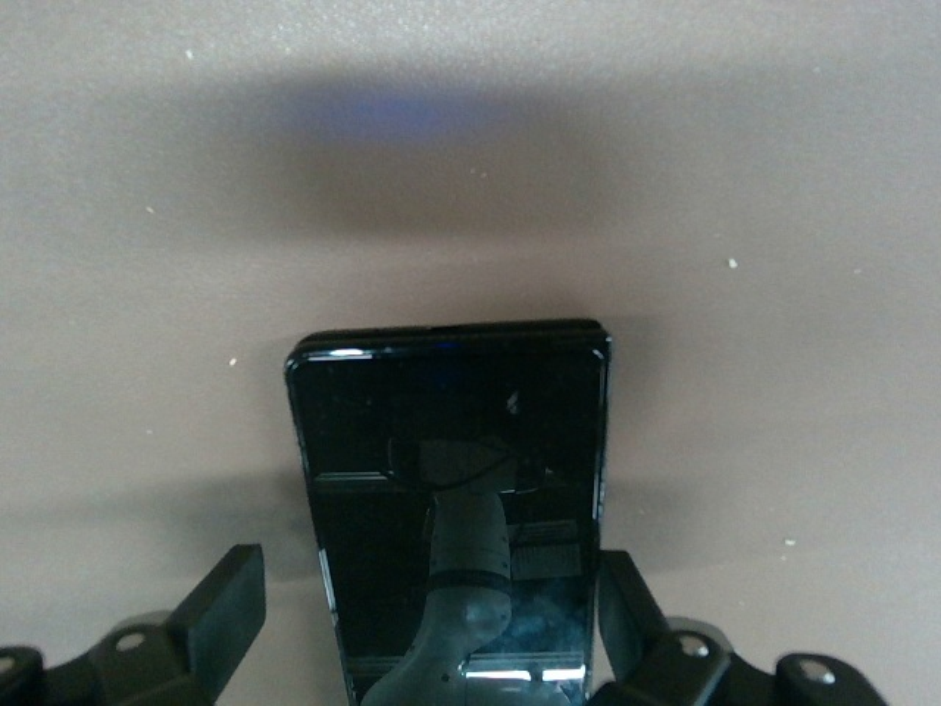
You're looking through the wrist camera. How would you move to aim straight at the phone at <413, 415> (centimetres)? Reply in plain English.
0.3 centimetres to the left and 5.1 centimetres up, then it's aligned.
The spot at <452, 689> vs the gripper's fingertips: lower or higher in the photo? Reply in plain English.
The spot at <452, 689> is lower in the photo.
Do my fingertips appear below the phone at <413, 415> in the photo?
Yes.
